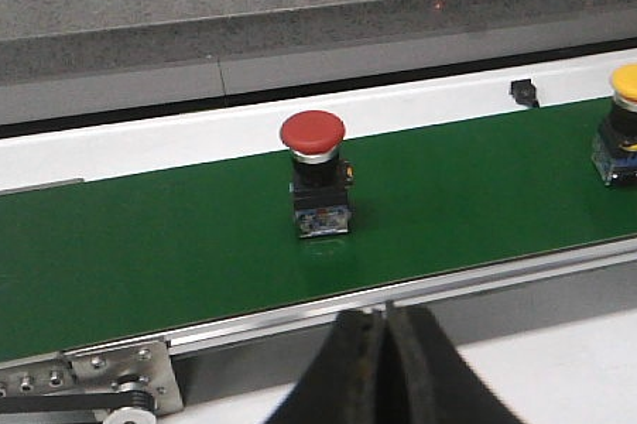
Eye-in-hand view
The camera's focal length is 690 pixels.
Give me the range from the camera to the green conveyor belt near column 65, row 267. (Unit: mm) 422 mm
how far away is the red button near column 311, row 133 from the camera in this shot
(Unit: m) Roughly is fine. 0.39 m
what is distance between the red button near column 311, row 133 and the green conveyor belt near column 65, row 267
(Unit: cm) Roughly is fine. 17 cm
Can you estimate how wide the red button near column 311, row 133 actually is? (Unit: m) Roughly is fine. 0.04 m
